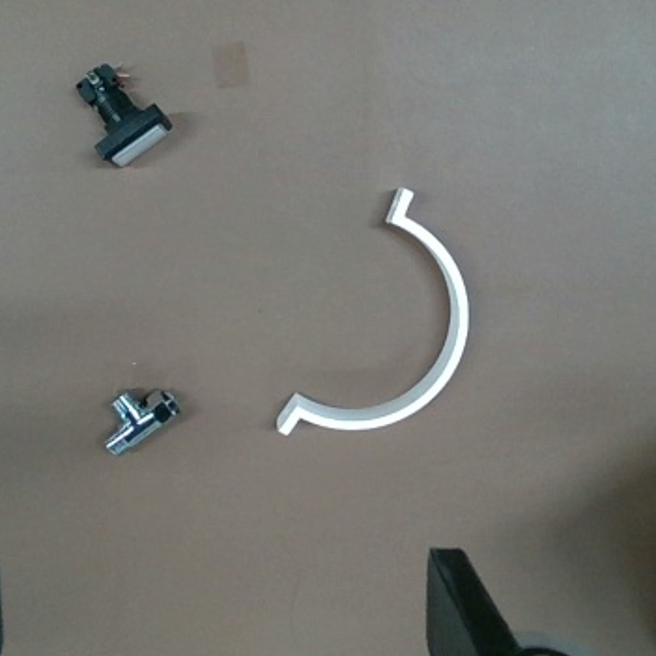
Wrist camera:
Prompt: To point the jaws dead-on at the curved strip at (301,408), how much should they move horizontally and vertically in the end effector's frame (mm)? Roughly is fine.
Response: 37 mm right / 52 mm down

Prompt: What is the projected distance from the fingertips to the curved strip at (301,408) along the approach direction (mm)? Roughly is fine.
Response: 357 mm

